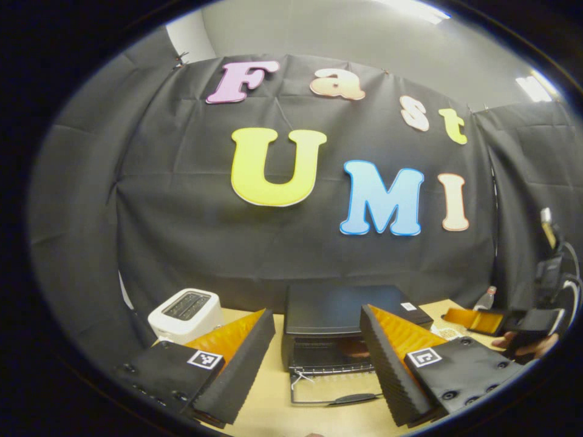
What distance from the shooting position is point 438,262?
2.211 feet

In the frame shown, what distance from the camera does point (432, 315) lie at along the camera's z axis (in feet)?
1.76

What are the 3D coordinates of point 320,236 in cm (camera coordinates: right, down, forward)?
(10.4, 7.2, 68.0)

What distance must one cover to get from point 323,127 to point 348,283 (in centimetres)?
69.6

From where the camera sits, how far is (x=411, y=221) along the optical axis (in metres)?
0.69

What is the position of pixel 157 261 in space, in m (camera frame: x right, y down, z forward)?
(-0.548, 0.191, 0.630)

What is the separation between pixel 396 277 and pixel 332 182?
0.52 metres

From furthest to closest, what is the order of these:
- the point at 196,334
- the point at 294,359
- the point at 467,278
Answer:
the point at 467,278 → the point at 294,359 → the point at 196,334

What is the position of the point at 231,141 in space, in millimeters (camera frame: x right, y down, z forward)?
(-229, -325, 648)

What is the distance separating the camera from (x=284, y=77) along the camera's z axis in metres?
0.65

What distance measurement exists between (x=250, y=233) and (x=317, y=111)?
600 millimetres

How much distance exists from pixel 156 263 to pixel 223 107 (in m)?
0.76

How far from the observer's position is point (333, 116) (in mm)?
670

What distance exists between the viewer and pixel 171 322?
313mm

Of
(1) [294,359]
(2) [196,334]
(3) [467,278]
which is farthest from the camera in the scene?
(3) [467,278]

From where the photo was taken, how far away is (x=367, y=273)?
2.253 feet

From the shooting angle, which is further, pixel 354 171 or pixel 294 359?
pixel 354 171

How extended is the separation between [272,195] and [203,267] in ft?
1.30

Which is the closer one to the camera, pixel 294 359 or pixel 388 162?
pixel 294 359

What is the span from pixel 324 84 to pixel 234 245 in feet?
2.81

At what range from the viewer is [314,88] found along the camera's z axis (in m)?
0.66

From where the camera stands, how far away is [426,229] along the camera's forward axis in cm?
69.1

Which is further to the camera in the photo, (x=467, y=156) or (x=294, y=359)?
(x=467, y=156)
